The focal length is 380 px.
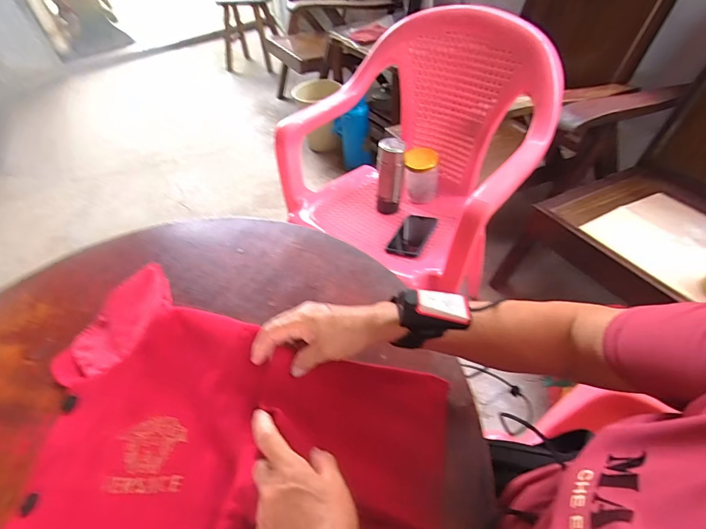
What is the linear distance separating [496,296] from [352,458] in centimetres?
92.6

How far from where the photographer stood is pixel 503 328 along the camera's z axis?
387 mm

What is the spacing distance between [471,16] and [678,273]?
2.265ft

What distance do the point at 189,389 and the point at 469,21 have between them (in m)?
0.870

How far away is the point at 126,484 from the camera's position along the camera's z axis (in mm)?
413

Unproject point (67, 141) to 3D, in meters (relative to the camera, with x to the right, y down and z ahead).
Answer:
(-1.339, -0.576, 1.798)

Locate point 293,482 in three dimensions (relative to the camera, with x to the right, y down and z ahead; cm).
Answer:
(-4.9, 17.9, 31.4)

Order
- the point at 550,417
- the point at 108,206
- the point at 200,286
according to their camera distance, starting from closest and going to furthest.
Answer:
the point at 550,417, the point at 200,286, the point at 108,206

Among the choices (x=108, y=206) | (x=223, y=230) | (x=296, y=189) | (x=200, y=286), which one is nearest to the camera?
(x=200, y=286)

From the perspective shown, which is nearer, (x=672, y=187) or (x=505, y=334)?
(x=505, y=334)

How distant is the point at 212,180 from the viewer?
1616 mm

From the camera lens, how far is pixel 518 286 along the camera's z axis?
1179mm

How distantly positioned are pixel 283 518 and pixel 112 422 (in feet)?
0.890

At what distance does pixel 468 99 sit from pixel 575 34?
0.436 m

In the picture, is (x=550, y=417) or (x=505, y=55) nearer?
(x=550, y=417)

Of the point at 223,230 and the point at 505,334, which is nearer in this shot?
the point at 505,334

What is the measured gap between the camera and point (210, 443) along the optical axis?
1.400 ft

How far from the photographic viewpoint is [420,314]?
0.358 meters

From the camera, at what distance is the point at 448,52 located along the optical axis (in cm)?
86.6

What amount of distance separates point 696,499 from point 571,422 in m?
0.322

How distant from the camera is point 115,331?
52.4 cm

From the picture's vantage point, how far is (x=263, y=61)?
2498mm

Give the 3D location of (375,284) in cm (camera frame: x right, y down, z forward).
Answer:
(3.4, 3.0, 58.5)
